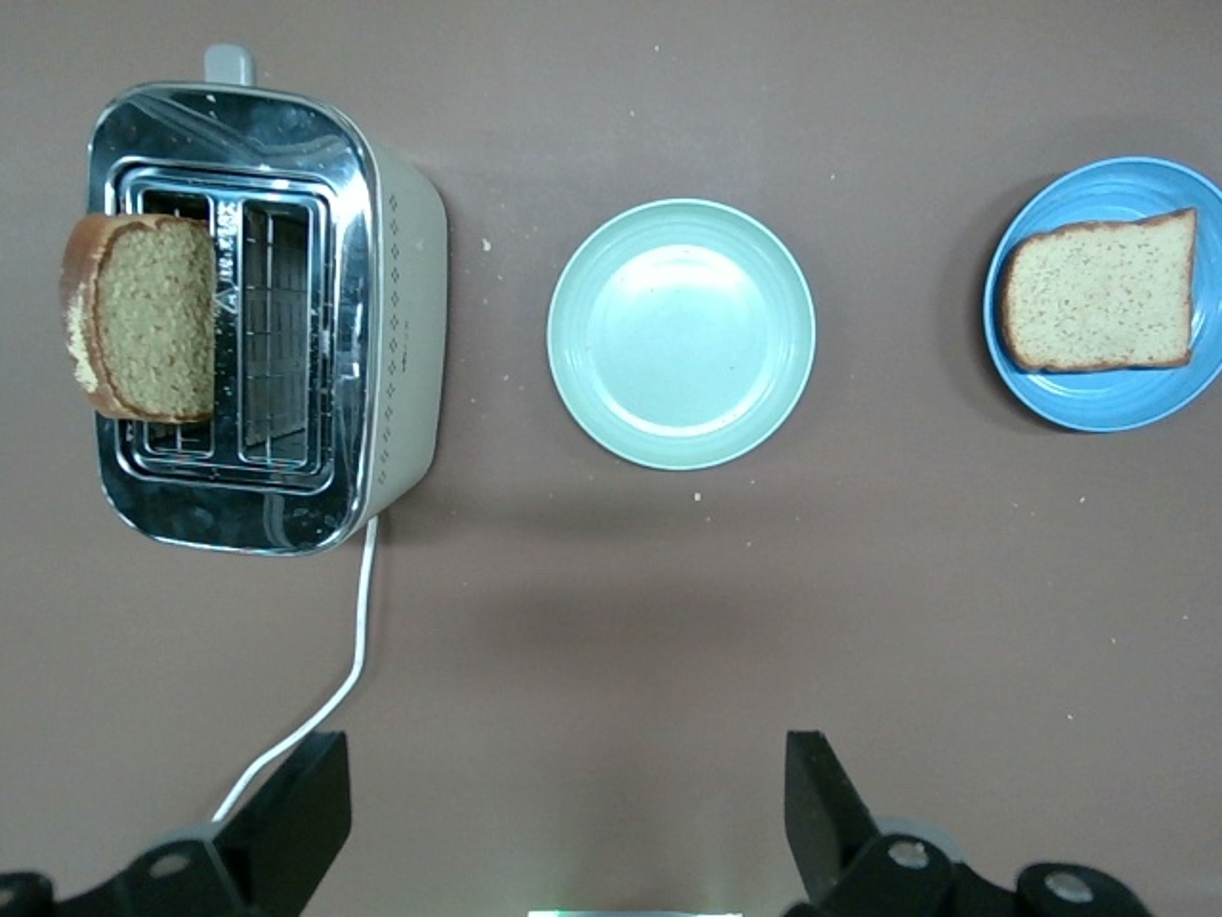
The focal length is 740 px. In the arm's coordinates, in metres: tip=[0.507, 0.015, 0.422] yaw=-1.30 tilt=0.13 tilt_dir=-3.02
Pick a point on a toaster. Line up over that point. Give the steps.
Toaster: at (329, 228)
Where the gripper would land: (614, 433)
Offset right in the picture ~ -0.143 m
Offset up in the picture ~ 0.138 m
Picture right, in the arm's axes = (cos(yaw), sin(yaw)) = (cos(-1.30), sin(-1.30)) = (0.267, -0.964)
Picture up, in the arm's axes = (-sin(yaw), cos(yaw)) = (0.964, 0.267)
Move = offset right * picture right + offset up * picture up = -0.143 * (0.267, -0.964) + 0.138 * (0.964, 0.267) = (0.095, 0.175) m
Target = tip + move = (0.507, 0.015) + (0.095, 0.175) = (0.602, 0.190) m
Length of the move = sqrt(0.095**2 + 0.175**2) = 0.199 m
Lined up to begin with (within 0.02 m)? 0.199 >= 0.02, so no
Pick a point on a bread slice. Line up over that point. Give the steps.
Bread slice: at (138, 281)
Where the gripper would land: (614, 433)
Offset right in the picture ~ -0.229 m
Offset up in the picture ~ 0.111 m
Picture right, in the arm's axes = (cos(yaw), sin(yaw)) = (cos(-1.30), sin(-1.30)) = (0.267, -0.964)
Picture up, in the arm's axes = (-sin(yaw), cos(yaw)) = (0.964, 0.267)
Move = offset right * picture right + offset up * picture up = -0.229 * (0.267, -0.964) + 0.111 * (0.964, 0.267) = (0.046, 0.250) m
Target = tip + move = (0.507, 0.015) + (0.046, 0.250) = (0.553, 0.265) m
Length of the move = sqrt(0.046**2 + 0.250**2) = 0.254 m
Lined up to begin with (within 0.02 m)? 0.254 >= 0.02, so no
